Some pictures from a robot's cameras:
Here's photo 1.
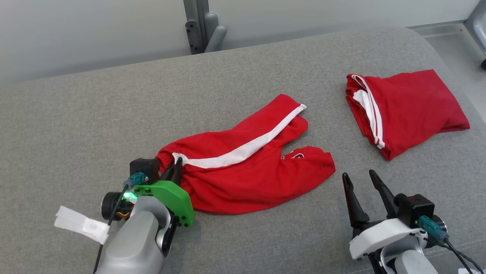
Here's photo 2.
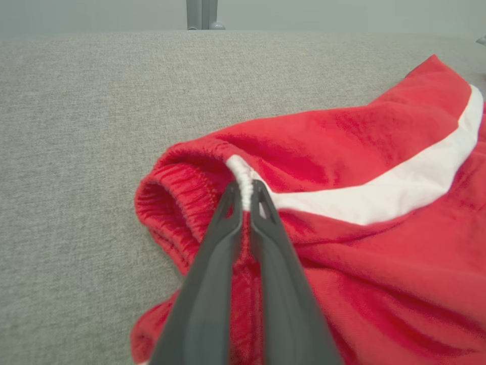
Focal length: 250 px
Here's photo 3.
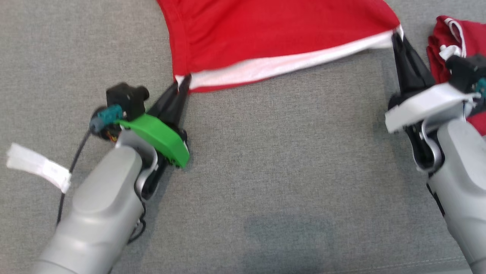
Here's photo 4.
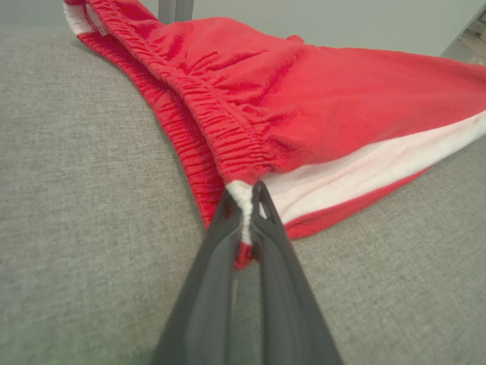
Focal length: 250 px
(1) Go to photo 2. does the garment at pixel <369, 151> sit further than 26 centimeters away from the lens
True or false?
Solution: false
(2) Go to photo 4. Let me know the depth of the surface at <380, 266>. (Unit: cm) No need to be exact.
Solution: ~11 centimeters
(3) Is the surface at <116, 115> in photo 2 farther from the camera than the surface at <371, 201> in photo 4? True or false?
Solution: true
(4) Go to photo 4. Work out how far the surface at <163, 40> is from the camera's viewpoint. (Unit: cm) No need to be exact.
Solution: ~15 centimeters
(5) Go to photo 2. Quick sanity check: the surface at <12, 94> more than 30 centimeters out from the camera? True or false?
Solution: false
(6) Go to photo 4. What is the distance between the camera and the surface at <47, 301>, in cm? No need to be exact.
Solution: ~7 centimeters
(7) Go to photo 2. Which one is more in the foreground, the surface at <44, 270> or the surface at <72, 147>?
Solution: the surface at <44, 270>
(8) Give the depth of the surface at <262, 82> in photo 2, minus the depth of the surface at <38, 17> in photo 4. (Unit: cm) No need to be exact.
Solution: -17 centimeters
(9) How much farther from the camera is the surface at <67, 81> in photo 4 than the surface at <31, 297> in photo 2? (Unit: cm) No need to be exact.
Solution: 3 centimeters
